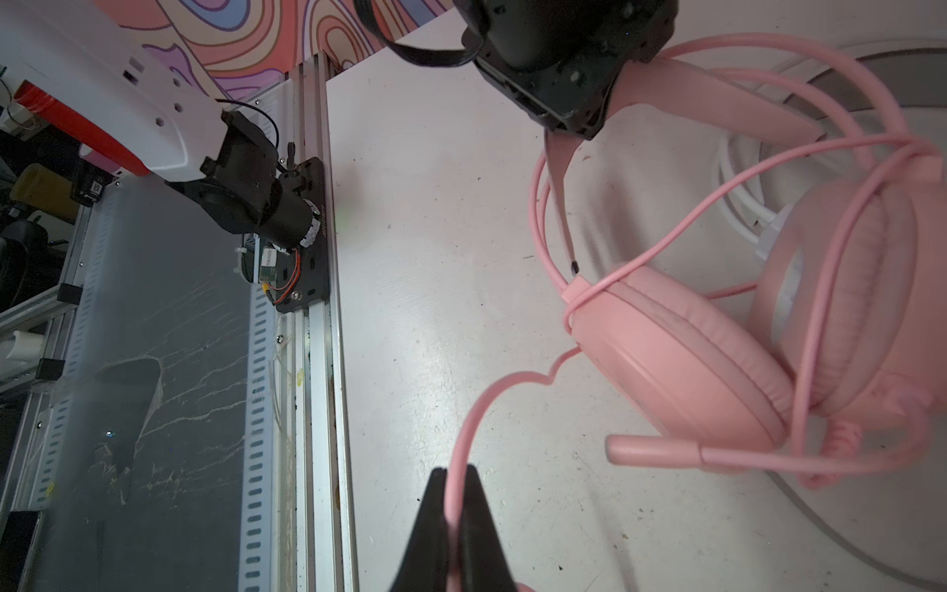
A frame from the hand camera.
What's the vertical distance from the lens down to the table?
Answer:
It's 0.298 m up.
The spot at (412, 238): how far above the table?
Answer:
It's 0.000 m up.
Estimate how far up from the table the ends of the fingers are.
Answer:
I'd estimate 0.199 m.
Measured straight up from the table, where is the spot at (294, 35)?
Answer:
It's 0.035 m up.
